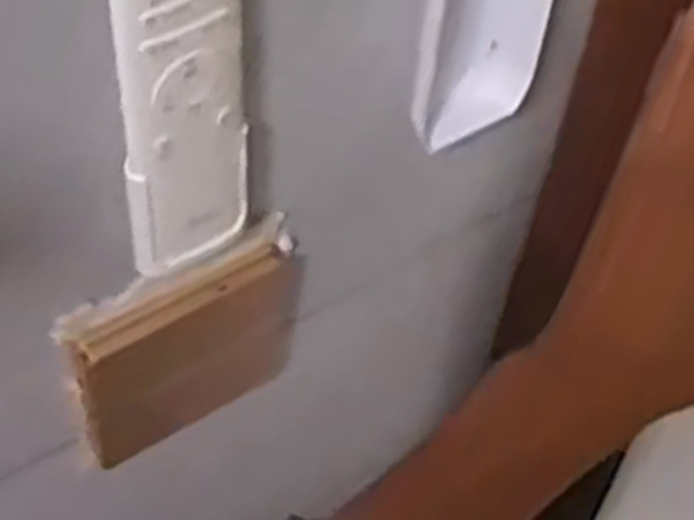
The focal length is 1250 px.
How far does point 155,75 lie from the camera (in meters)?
0.35

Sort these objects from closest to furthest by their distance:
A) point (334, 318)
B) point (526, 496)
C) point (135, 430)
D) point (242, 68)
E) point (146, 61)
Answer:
point (146, 61) → point (242, 68) → point (526, 496) → point (135, 430) → point (334, 318)

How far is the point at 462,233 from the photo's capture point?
563 millimetres

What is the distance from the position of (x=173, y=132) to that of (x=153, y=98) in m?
0.02

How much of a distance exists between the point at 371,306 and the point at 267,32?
8.10 inches

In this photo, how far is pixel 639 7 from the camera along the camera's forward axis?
1.699 feet

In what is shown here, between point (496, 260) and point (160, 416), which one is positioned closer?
point (160, 416)

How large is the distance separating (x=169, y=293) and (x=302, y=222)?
6.6 cm

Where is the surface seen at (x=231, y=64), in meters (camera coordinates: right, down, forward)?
(-0.034, -0.058, 0.368)

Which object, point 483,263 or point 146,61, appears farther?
point 483,263

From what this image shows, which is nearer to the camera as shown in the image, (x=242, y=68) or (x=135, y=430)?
(x=242, y=68)

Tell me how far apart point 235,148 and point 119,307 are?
0.08 metres

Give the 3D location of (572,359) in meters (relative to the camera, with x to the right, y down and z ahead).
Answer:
(0.075, 0.033, 0.426)

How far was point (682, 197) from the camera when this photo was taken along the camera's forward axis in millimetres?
415

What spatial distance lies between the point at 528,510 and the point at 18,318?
0.18 meters

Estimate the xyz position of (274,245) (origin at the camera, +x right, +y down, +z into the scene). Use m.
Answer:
(-0.028, -0.005, 0.474)

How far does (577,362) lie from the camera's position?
16.75 inches

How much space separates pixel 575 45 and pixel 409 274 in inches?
4.96

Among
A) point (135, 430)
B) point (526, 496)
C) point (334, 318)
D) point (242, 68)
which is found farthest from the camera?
point (334, 318)

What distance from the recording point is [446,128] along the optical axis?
46.6cm

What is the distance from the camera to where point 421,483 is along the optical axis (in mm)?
429

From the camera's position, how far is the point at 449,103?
466 mm

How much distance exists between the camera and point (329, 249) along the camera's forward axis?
51.2cm
